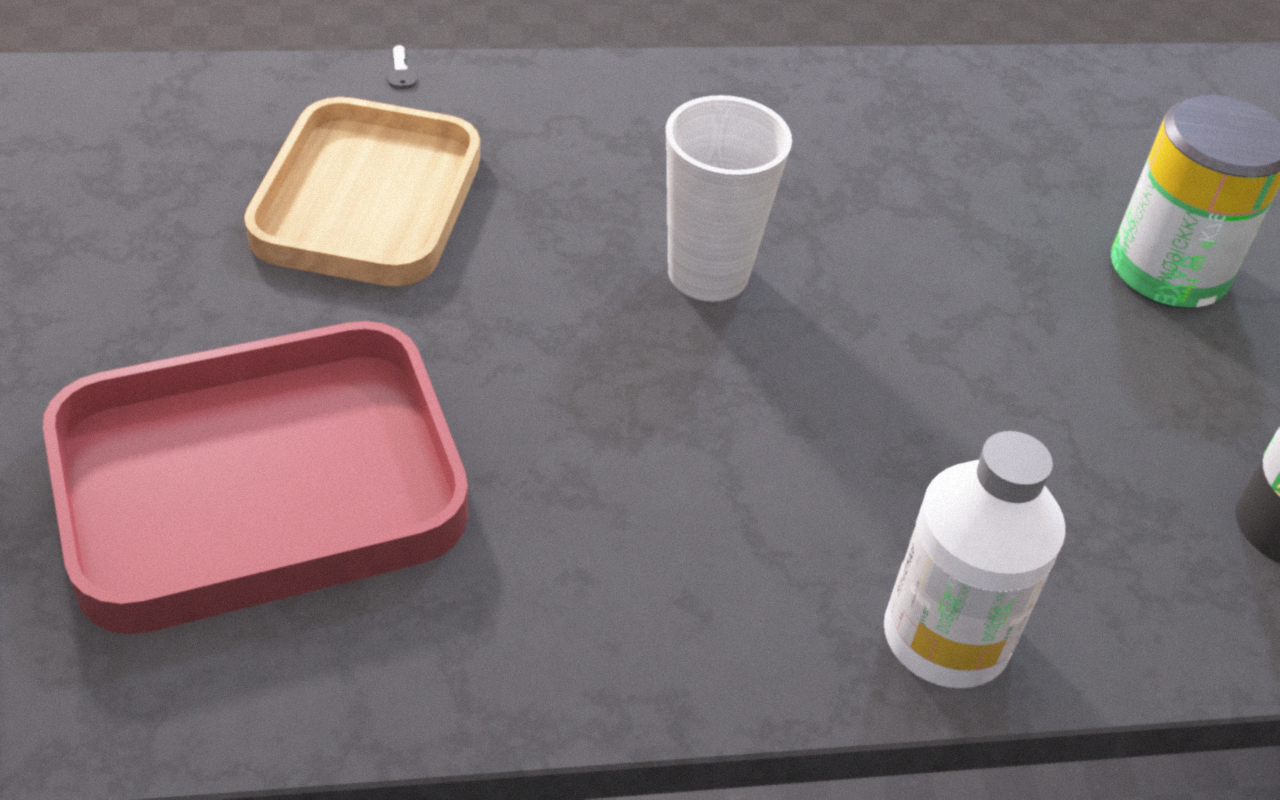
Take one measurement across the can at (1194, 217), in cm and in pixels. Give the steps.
True span ≈ 12.6 cm
Edges: (1160, 303), (1242, 100)
Span in pixels = √((1242 - 1160)² + (303 - 100)²) = 219 px
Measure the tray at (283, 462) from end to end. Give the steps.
True span ≈ 19.3 cm
Edges: (58, 519), (445, 422)
Span in pixels = √((445 - 58)² + (519 - 422)²) = 399 px
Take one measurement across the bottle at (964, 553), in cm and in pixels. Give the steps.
True span ≈ 6.1 cm
Edges: (912, 535), (1044, 581)
Span in pixels = √((1044 - 912)² + (581 - 535)²) = 140 px
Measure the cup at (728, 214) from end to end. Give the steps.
True span ≈ 11.7 cm
Edges: (728, 97), (728, 298)
Span in pixels = 298 - 97 = 201 px
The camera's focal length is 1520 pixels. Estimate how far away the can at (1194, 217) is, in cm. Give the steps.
Depth = focal length × true span / span in pixels = 1520 × 12.6 / 219 = 87.5 cm
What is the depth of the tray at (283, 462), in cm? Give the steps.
Depth = focal length × true span / span in pixels = 1520 × 19.3 / 399 = 73.5 cm
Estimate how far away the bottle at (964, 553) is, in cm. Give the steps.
Depth = focal length × true span / span in pixels = 1520 × 6.1 / 140 = 66.2 cm
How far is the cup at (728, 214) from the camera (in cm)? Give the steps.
Depth = focal length × true span / span in pixels = 1520 × 11.7 / 201 = 88.5 cm
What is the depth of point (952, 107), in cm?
105.4
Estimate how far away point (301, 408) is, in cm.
81.8
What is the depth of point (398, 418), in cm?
81.8
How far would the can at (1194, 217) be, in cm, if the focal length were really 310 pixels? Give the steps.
Depth = focal length × true span / span in pixels = 310 × 12.6 / 219 = 17.8 cm
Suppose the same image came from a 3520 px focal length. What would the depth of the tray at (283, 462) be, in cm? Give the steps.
Depth = focal length × true span / span in pixels = 3520 × 19.3 / 399 = 170.3 cm
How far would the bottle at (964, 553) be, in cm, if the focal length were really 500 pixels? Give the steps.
Depth = focal length × true span / span in pixels = 500 × 6.1 / 140 = 21.8 cm
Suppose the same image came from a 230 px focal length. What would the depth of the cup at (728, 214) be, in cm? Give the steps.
Depth = focal length × true span / span in pixels = 230 × 11.7 / 201 = 13.4 cm
